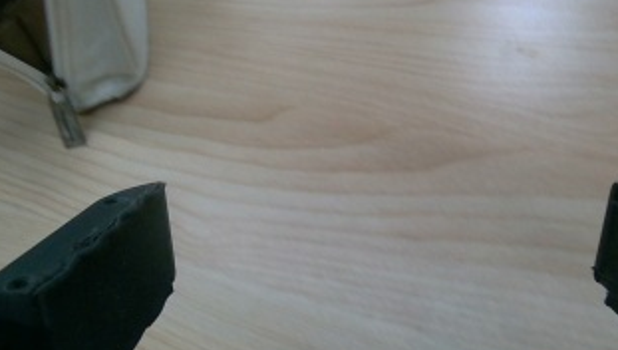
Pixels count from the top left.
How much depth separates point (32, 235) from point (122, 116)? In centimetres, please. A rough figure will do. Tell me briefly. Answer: Looks like 3 cm.
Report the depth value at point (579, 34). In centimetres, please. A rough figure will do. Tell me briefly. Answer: 21 cm, roughly.
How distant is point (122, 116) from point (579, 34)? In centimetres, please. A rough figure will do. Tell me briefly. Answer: Somewhere around 24 cm.
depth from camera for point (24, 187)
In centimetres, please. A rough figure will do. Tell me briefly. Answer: I'd estimate 21 cm.
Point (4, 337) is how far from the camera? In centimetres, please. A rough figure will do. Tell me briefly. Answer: Looks like 6 cm.
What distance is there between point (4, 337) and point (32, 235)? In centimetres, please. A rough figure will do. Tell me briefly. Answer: Around 16 cm.
